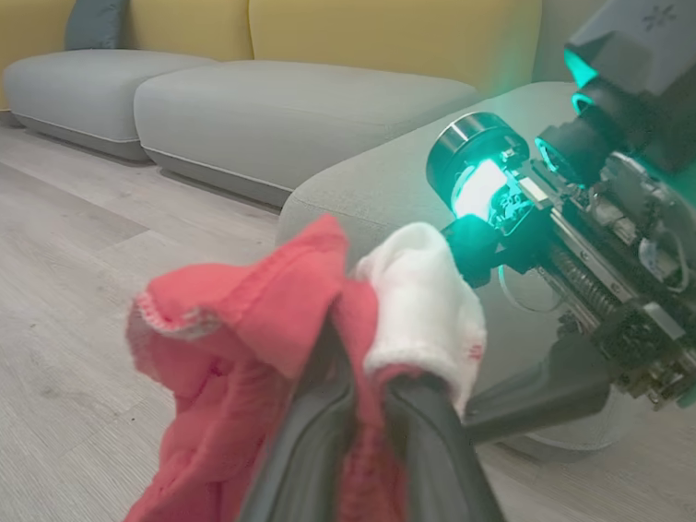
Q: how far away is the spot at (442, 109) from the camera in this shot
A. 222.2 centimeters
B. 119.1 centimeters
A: B
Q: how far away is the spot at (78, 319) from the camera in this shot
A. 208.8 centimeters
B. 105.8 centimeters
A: B
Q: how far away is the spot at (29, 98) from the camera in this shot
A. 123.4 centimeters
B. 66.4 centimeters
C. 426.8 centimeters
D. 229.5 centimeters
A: D
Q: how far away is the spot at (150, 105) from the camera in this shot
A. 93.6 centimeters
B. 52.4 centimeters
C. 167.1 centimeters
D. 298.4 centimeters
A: C
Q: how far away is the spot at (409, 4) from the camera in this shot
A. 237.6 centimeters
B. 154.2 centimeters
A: B
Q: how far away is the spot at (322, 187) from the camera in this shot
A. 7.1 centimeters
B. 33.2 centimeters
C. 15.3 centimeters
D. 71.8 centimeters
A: D
